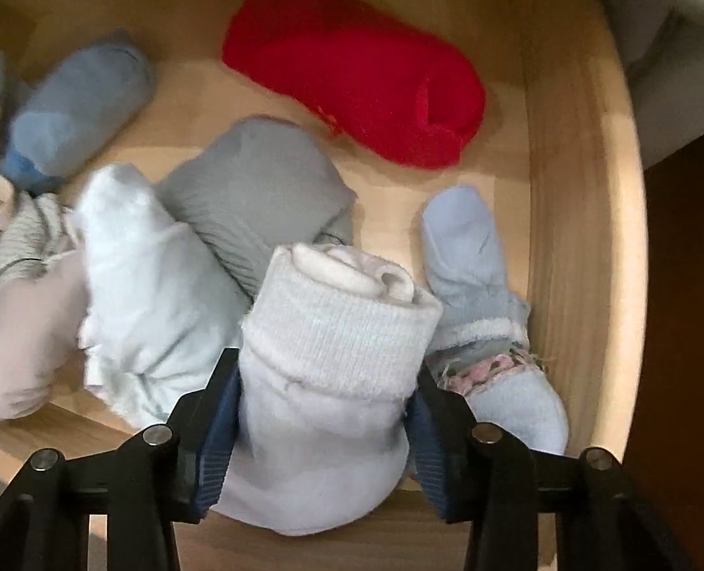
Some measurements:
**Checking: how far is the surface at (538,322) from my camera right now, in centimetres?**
It's 16.0 cm away.

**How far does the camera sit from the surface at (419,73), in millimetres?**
Approximately 129 mm.

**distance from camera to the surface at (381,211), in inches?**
Roughly 7.0 in.

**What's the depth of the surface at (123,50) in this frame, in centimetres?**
About 15.3 cm.

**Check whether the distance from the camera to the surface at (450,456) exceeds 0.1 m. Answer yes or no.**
no

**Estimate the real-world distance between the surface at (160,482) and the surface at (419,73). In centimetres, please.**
It comes to 14.8 cm.

